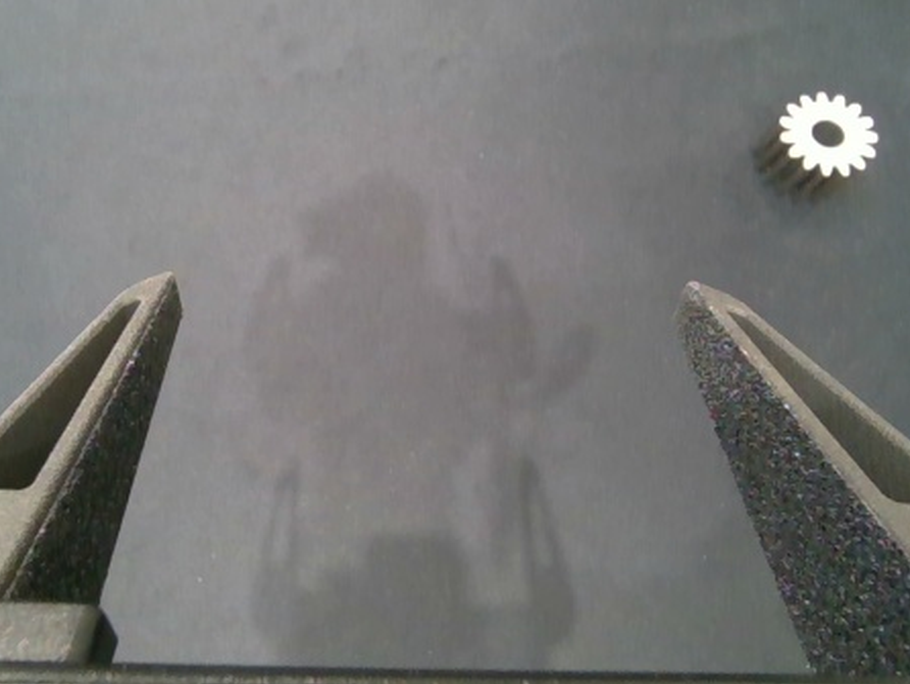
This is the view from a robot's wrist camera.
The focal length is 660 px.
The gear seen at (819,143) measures 4 cm across.
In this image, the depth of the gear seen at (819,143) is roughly 30 cm.
